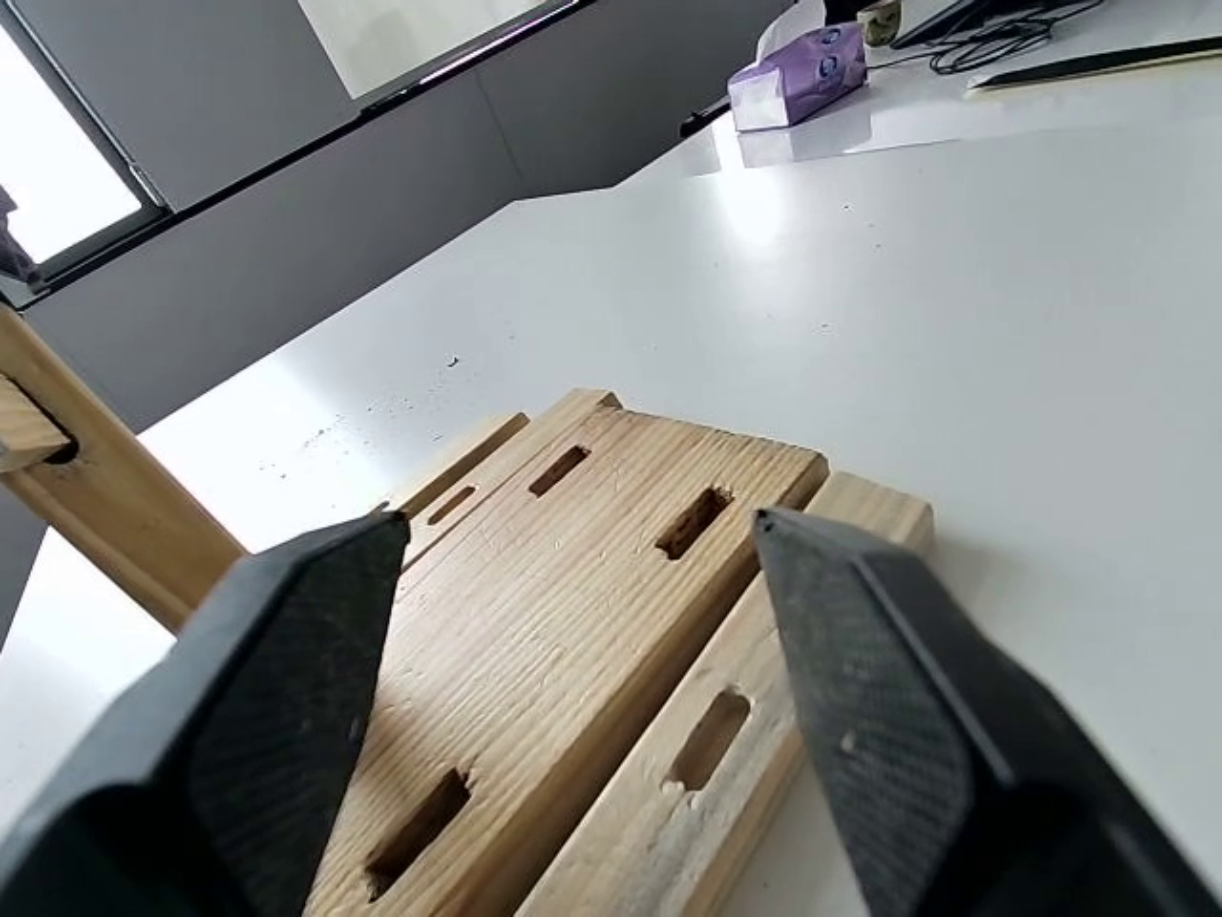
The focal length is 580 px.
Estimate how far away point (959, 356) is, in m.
0.26
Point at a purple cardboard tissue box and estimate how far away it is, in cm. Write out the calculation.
Pixel: (816, 67)
Edges: (782, 49), (817, 110)
Size in pixels = sqrt((817 - 782)^2 + (110 - 49)^2) = 70 px
Real size ≈ 7.5 cm
Depth = focal length * real size / size in pixels = 580 * 7.5 / 70 = 62.1 cm
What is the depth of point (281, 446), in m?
0.53
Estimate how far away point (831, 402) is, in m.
0.27
